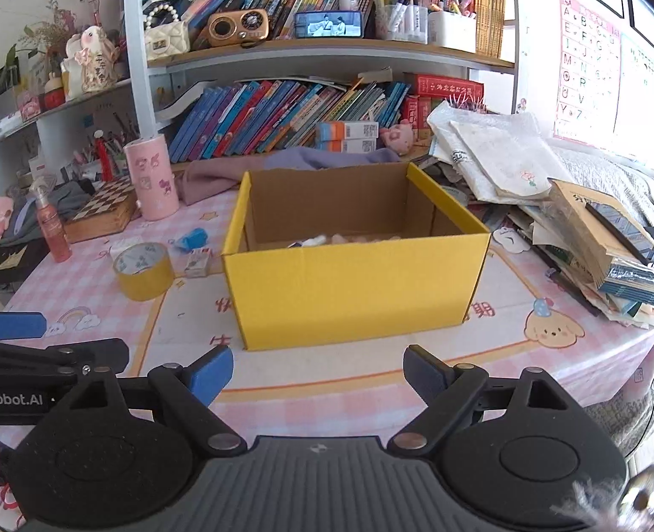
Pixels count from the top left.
Q: I need to know which of point x=574, y=389 and point x=175, y=116 is farther from the camera.
A: point x=175, y=116
Q: I want to know how far point x=406, y=295 is from the camera. Use cm.
A: 29.3
Q: Depth comparison between point x=356, y=414 and point x=395, y=122: which is farther?
A: point x=395, y=122
Q: How far does the camera sit from point x=374, y=266? Use cm.
A: 26.6
Q: In this image, is point x=501, y=216 over 20 centimeters away from the camera?
A: yes
Q: Estimate how far point x=175, y=116 lies from point x=406, y=295 in the physical scene. Use cm.
A: 69.9
